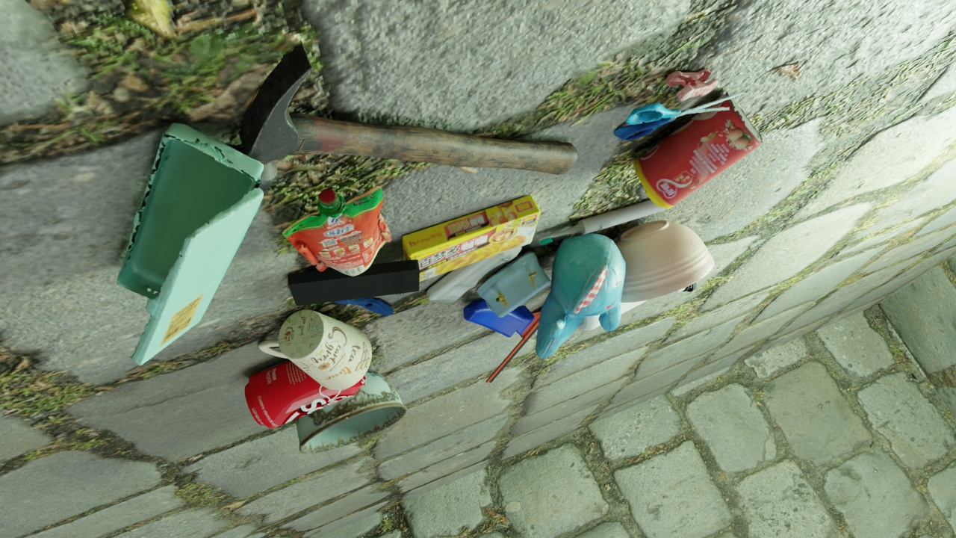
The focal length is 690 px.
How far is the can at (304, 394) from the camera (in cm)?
88.6
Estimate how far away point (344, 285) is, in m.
0.716
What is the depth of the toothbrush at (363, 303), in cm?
81.2
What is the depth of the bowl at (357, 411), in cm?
98.6
